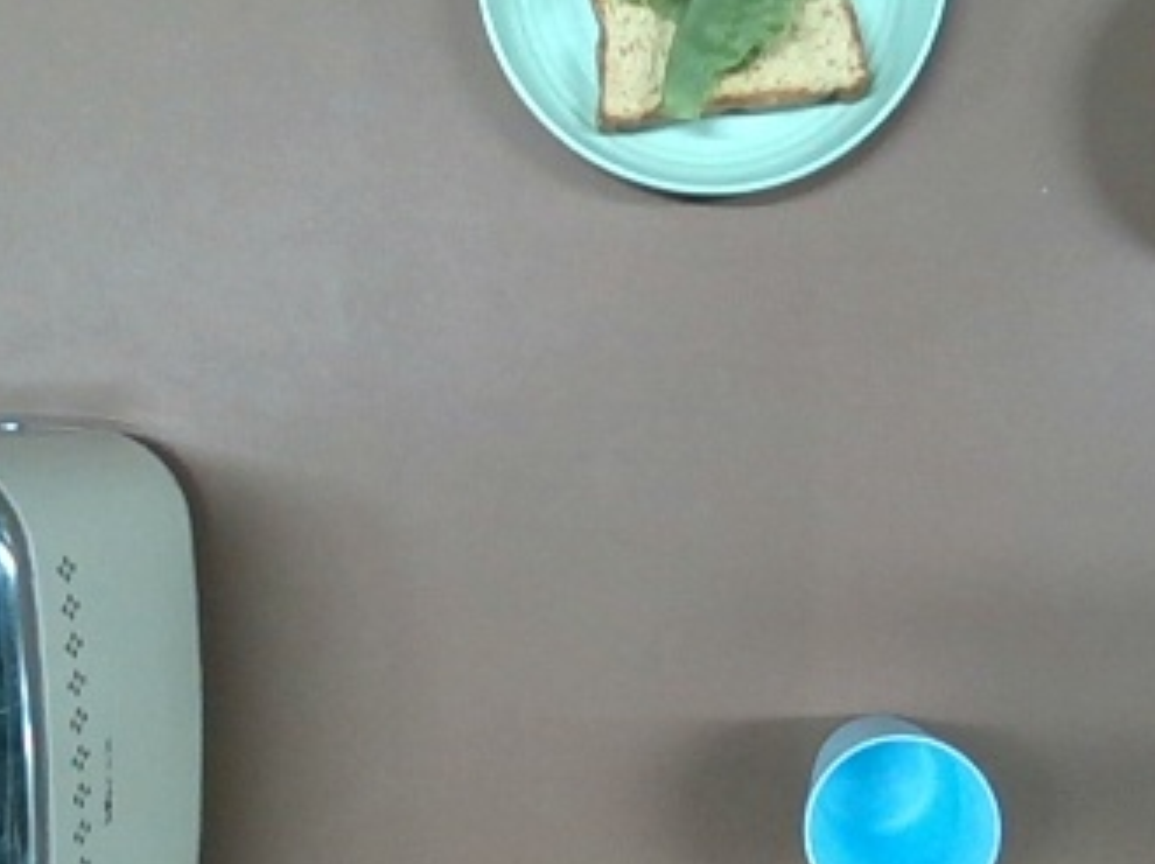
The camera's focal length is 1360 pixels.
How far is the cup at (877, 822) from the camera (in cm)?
58.5
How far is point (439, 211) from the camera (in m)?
0.601
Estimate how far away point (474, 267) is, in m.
0.603
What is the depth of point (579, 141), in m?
0.582
